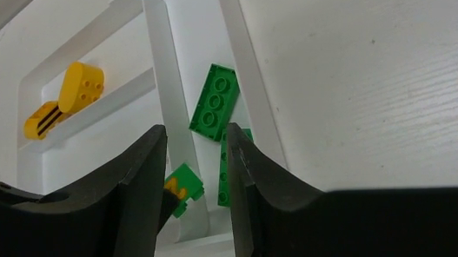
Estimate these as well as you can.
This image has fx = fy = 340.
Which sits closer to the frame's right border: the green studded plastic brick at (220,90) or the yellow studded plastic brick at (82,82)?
The green studded plastic brick.
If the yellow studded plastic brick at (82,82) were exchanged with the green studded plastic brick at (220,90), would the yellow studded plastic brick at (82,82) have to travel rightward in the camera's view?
Yes.
